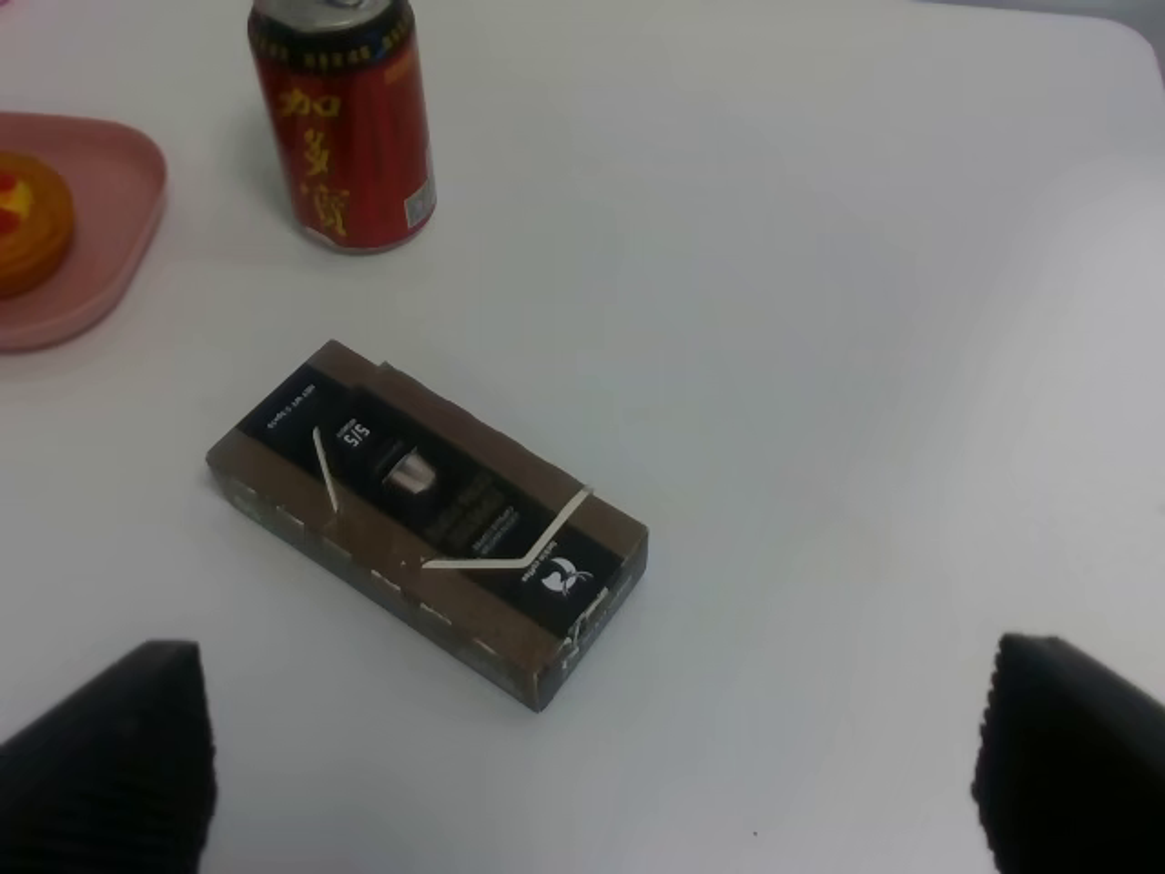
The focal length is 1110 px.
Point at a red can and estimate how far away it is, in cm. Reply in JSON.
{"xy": [337, 62], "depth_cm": 42.0}
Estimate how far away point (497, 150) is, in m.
0.55
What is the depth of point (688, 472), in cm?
44.1
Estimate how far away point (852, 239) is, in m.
0.52
